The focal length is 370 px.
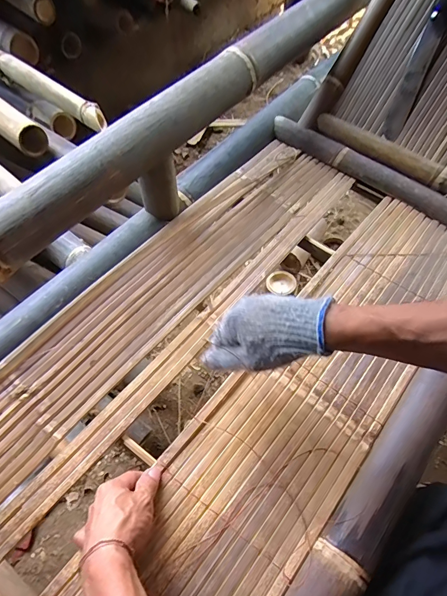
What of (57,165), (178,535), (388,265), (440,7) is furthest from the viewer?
(440,7)

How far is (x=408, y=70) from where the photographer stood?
715 mm

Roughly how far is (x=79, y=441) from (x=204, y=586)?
223 millimetres

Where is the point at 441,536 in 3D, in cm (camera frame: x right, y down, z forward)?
(25.2, 27.5, 37.4)

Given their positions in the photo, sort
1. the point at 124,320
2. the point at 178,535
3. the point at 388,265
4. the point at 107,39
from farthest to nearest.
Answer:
1. the point at 107,39
2. the point at 388,265
3. the point at 124,320
4. the point at 178,535

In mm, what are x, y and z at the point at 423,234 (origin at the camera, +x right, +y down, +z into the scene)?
(361, -107, 670)

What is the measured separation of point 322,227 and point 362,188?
11.81 inches

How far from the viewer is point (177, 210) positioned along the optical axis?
2.151 feet

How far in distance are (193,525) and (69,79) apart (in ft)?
3.88

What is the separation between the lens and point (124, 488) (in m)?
0.37

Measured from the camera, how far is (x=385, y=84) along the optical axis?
0.73m

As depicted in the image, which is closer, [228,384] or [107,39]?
[228,384]

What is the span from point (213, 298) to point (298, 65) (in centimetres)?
126.1

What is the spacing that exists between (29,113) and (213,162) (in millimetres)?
471

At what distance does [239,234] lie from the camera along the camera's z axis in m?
0.64

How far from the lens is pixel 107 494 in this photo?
14.06 inches

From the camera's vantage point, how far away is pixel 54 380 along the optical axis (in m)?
0.49

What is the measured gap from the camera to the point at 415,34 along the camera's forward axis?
712 mm

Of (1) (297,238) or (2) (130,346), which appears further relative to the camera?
(1) (297,238)

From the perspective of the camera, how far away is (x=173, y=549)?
0.38m

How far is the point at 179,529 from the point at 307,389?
238 millimetres

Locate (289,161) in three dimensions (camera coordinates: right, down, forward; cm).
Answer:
(13.0, -25.2, 74.8)

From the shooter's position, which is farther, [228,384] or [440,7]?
[440,7]
